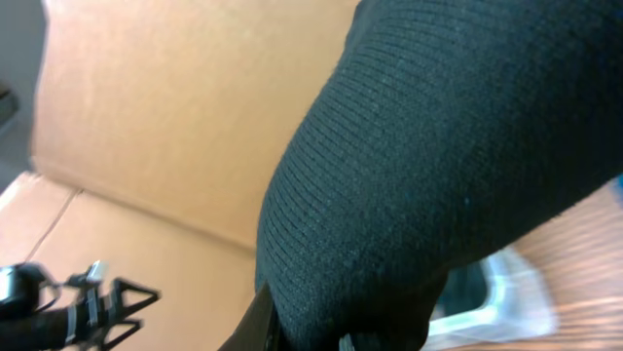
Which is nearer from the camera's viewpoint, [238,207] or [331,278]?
[331,278]

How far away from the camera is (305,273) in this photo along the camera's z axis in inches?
2.69

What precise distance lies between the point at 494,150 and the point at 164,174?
934 millimetres

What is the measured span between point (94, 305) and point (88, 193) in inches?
23.53

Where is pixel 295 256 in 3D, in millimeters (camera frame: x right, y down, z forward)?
(-3, 18, 70)

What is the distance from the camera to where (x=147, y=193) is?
0.971 m

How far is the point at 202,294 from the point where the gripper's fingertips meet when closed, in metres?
1.060

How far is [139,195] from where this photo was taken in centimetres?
98.1

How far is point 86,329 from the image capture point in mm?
469

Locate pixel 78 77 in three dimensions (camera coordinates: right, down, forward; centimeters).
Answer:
(-49.9, -20.9, 67.7)

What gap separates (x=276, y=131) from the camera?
2.349 feet

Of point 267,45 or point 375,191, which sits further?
point 267,45

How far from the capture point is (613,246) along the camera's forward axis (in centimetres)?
33.1

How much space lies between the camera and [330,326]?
67 mm

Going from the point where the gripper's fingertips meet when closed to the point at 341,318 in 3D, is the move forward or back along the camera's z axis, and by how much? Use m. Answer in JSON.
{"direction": "back", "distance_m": 0.030}

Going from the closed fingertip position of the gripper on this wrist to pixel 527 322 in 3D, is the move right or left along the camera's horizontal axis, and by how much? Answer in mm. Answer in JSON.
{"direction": "right", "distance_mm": 252}

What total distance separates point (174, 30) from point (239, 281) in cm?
85.4

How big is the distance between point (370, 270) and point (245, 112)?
0.657m

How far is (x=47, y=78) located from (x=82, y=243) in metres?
0.452

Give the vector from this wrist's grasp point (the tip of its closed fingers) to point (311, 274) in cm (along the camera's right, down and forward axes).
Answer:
(0.1, -1.3, -2.7)

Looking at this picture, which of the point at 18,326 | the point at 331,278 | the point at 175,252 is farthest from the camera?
the point at 175,252

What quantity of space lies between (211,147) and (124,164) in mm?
295

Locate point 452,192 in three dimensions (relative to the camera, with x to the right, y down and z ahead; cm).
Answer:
(2.9, 0.4, 6.4)

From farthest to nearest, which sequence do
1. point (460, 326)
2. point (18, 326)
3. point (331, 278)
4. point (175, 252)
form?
point (175, 252)
point (18, 326)
point (460, 326)
point (331, 278)

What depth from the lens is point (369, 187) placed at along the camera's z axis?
67mm

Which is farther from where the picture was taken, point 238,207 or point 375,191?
point 238,207

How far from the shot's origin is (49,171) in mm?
921
